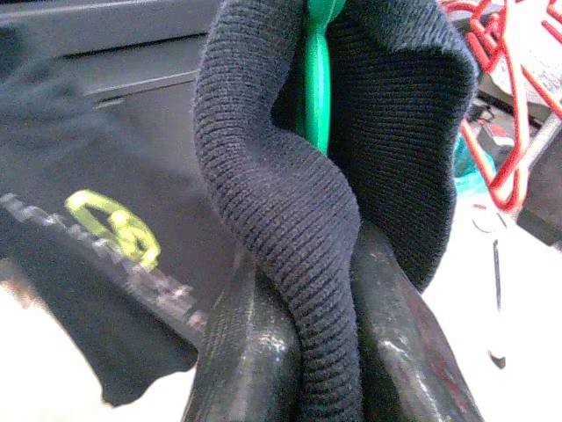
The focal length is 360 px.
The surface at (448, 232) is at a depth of 0.089 m.
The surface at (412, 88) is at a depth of 0.073 m.
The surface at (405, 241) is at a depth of 0.093 m.
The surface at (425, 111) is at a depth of 0.075 m.
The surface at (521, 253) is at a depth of 1.060 m.
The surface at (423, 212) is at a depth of 0.088 m.
